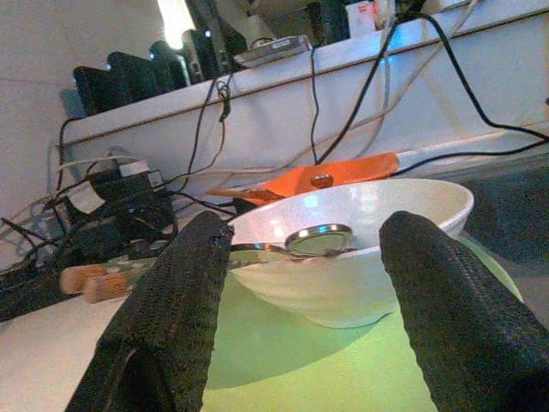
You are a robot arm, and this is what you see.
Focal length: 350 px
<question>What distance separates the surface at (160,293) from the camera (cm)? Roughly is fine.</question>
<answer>About 7 centimeters</answer>
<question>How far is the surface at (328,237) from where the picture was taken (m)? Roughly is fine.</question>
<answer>About 0.23 meters</answer>
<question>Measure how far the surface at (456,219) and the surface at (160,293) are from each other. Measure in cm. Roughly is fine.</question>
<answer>About 15 centimeters</answer>
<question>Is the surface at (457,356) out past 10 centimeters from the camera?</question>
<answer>No</answer>
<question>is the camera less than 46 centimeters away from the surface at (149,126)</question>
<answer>No</answer>
